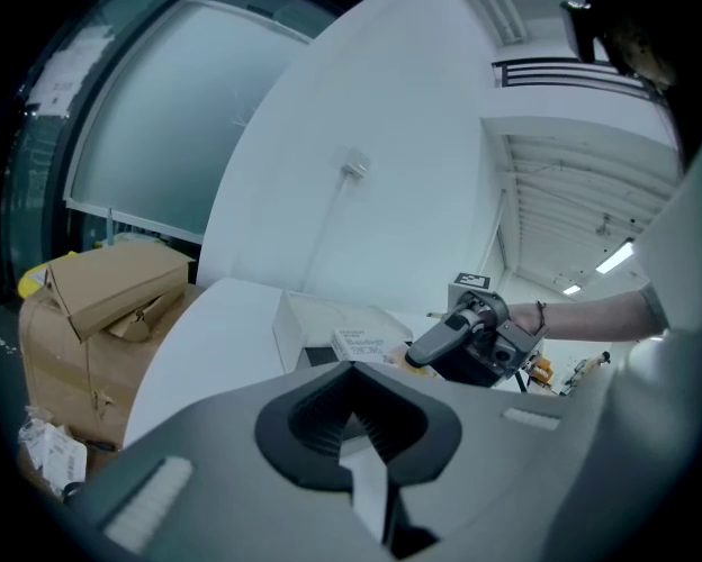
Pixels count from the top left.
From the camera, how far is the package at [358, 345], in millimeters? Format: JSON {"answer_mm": 178}
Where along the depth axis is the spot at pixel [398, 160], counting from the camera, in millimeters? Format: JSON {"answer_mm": 622}
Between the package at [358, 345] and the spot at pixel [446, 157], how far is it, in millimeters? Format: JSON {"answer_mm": 1120}
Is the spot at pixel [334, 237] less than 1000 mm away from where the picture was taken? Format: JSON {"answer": true}
